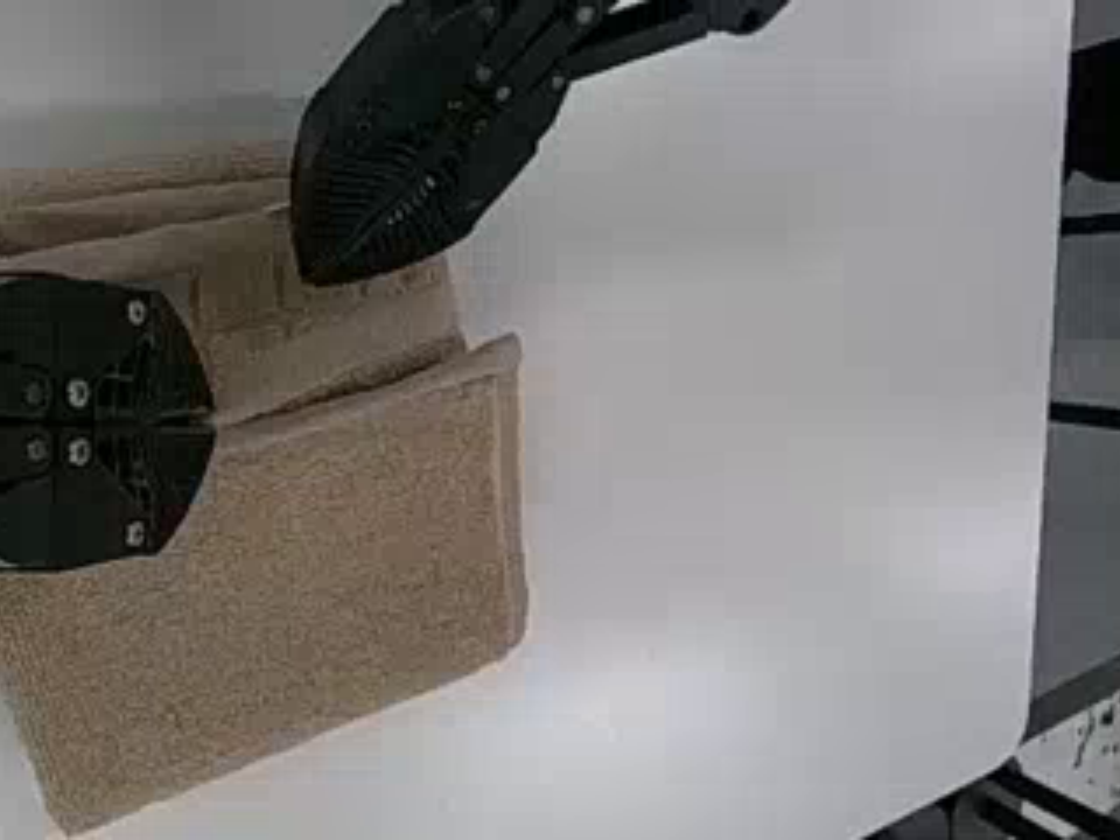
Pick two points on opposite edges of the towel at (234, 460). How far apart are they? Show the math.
Actual span ≈ 22.1 cm
Edges: (204, 152), (264, 755)
Apparent span = √((264 − 204)² + (755 − 152)²) = 606 px
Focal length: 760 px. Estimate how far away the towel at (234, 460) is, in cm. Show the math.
Distance = focal length × actual span / apparent span = 760 × 22.1 / 606 = 27.7 cm
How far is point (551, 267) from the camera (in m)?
0.339
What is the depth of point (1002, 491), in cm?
50.0
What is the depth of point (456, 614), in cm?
31.1
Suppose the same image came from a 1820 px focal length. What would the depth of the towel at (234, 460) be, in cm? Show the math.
Distance = focal length × actual span / apparent span = 1820 × 22.1 / 606 = 66.4 cm
